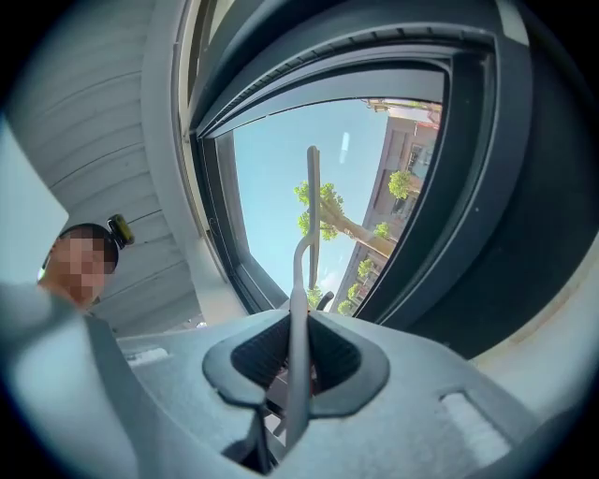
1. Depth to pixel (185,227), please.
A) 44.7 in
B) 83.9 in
A
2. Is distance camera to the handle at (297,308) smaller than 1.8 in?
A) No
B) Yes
A
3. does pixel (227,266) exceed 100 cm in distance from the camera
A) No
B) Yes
A
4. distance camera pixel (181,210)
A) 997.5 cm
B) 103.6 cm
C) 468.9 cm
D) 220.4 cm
B
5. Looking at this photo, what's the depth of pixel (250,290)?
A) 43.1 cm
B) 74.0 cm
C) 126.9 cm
B
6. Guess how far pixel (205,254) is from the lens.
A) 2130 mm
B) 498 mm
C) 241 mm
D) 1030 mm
D
